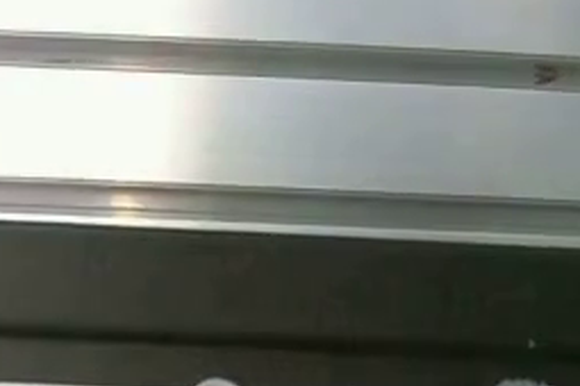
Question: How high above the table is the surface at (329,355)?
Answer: 0.177 metres

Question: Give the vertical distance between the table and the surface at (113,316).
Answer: 0.178 metres

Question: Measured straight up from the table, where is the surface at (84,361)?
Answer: 0.177 metres

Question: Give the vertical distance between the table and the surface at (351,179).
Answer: 0.000 metres

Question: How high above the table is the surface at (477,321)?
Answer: 0.178 metres

